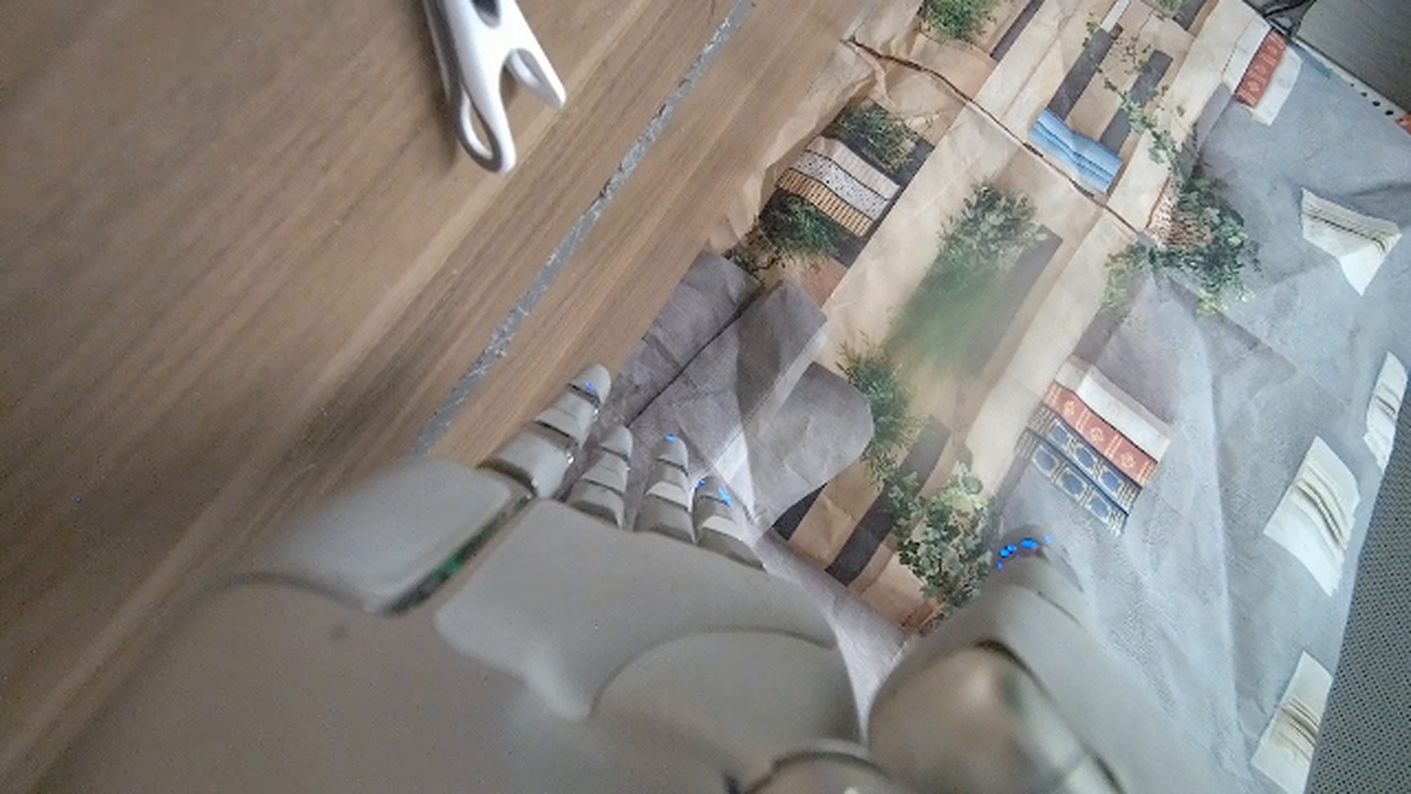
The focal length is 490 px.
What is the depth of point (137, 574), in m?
0.138
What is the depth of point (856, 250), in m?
0.557
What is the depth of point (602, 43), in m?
0.199
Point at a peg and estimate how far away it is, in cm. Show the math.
Location: (490, 71)
Opposite edges: (447, 92), (551, 64)
Size in the image = sqrt((551 - 447)^2 + (92 - 64)^2) = 108 px
Real size: about 3.1 cm
Distance = focal length * real size / size in the image = 490 * 3.1 / 108 = 14.1 cm
